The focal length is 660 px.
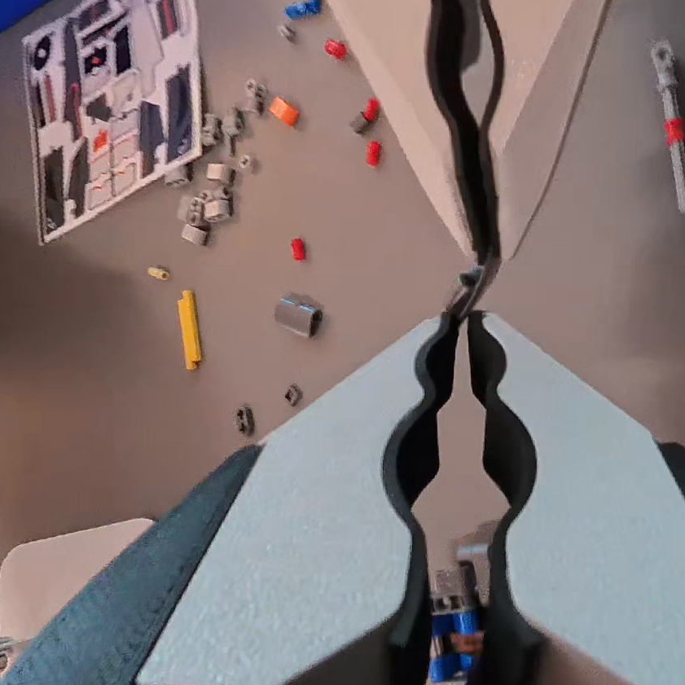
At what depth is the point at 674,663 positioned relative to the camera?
0.192 ft

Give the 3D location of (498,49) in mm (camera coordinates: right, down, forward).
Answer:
(30, -54, 123)

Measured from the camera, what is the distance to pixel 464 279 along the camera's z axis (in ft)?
0.480

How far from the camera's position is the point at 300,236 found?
34.2 cm

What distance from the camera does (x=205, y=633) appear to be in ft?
0.232

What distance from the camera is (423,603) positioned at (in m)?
0.073

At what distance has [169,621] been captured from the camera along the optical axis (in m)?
0.073

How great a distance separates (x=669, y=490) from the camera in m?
0.079

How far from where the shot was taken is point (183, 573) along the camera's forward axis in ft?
0.257

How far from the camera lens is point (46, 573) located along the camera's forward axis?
16.88 inches
